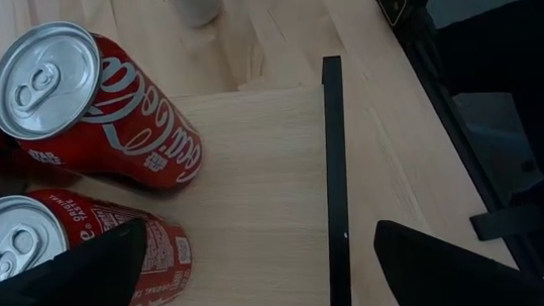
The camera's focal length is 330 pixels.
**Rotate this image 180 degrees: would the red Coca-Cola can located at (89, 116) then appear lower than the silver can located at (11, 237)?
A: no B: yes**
B

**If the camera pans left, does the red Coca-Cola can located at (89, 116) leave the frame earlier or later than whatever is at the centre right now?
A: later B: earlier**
A

